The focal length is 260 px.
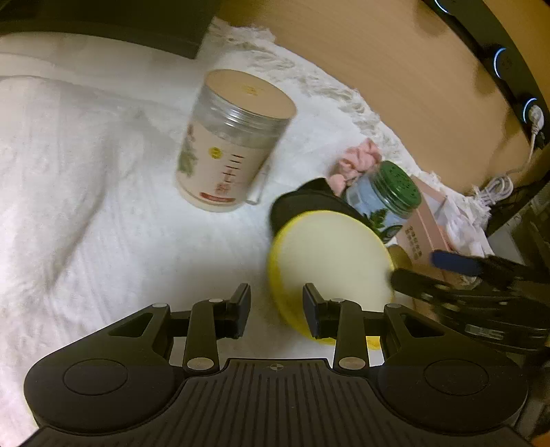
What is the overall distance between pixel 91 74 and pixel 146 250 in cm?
22.4

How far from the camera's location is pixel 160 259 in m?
0.169

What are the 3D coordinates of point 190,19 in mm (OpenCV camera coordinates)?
(-81, -193, 169)

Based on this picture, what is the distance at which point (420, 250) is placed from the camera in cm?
29.3

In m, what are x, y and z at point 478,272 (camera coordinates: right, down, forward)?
(0.190, 0.043, 0.186)

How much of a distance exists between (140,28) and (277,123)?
183 mm

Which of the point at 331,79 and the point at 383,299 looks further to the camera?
the point at 331,79

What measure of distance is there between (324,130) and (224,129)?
18.8 centimetres

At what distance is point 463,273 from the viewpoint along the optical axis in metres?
0.196

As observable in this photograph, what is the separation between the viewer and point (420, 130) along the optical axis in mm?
373

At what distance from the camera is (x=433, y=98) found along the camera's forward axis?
0.327 m

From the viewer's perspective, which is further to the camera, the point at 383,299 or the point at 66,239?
the point at 383,299

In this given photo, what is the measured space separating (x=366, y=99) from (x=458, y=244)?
27.1 centimetres

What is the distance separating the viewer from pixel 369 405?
4.4 cm

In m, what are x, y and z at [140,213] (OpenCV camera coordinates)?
(-0.107, -0.011, 0.180)

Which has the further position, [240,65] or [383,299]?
[240,65]

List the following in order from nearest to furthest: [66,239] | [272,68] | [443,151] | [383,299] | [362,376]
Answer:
[362,376] → [66,239] → [383,299] → [272,68] → [443,151]

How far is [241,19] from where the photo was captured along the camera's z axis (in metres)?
0.264

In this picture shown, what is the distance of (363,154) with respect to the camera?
0.932 ft

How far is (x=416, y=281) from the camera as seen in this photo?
17.0 cm

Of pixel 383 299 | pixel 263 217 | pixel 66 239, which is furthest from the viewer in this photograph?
pixel 263 217

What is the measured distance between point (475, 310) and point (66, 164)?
0.282 m

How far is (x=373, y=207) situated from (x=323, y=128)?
4.86 inches
